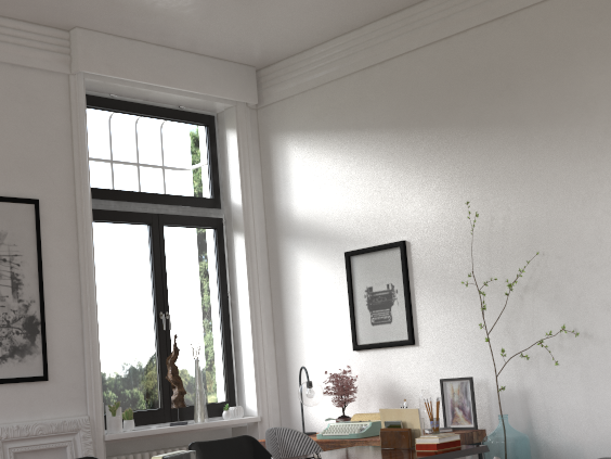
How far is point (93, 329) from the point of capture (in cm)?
721

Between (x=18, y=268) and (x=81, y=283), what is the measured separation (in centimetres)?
51

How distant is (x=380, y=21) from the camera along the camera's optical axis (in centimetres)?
774

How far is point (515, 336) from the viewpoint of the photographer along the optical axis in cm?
672

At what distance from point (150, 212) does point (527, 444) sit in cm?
367

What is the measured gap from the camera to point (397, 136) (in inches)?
299

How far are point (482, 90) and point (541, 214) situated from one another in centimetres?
105

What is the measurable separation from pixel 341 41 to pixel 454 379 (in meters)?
2.99

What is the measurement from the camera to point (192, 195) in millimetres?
8492

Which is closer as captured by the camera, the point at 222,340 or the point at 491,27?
the point at 491,27

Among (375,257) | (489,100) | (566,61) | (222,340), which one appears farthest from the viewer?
(222,340)

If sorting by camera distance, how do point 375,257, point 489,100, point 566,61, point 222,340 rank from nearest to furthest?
point 566,61
point 489,100
point 375,257
point 222,340

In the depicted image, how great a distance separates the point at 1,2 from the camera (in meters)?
6.87

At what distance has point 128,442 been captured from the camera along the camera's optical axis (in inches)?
304

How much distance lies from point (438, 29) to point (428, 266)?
1791 mm

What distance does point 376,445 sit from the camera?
655 centimetres

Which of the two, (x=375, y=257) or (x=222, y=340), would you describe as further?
(x=222, y=340)

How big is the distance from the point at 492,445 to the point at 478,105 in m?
2.45

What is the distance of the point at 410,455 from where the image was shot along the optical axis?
5.15 meters

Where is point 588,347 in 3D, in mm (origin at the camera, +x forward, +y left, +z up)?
(6309, -1877, -782)

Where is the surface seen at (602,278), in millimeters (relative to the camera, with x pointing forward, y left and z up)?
(6265, -1952, -320)

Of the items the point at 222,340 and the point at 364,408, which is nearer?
the point at 364,408

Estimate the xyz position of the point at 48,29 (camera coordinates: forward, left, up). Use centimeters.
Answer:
(734, 194, 150)
